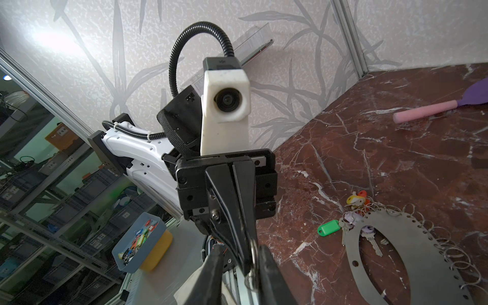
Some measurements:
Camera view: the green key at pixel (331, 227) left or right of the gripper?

Right

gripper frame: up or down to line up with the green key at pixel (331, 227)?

Down

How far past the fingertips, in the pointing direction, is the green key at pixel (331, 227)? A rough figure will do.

7 inches

